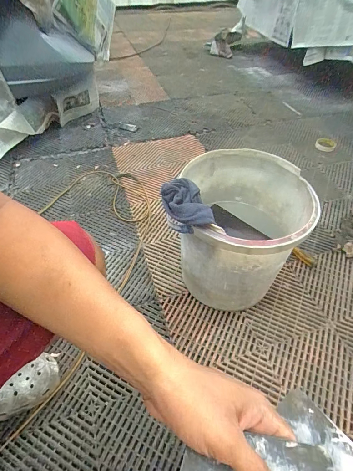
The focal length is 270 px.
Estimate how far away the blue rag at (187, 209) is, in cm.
54.4
